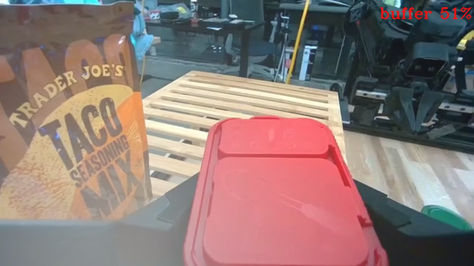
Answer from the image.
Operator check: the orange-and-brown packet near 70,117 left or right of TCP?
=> left
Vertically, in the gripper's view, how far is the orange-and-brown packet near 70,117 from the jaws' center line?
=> 2.9 cm up
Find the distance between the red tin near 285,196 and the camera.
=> 6.4 cm
